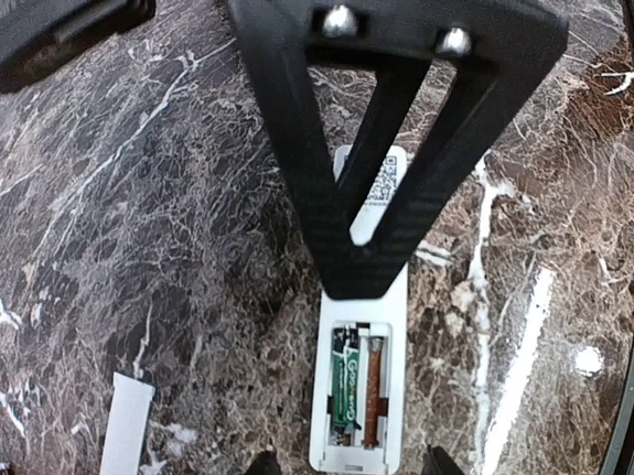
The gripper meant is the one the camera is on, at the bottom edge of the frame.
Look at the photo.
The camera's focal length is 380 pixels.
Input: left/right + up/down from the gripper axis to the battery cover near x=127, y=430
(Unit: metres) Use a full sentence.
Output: The in-plane displacement from the gripper axis to the battery cover near x=127, y=430 amounts to 0.113 m to the left and 0.055 m down.
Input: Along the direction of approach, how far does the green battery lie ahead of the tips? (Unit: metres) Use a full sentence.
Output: Counting only the direction the gripper points, the green battery is ahead of the jaw tips by 0.050 m.
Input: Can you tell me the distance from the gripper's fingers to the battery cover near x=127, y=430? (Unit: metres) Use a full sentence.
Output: Right now, the battery cover is 0.135 m from the gripper tips.
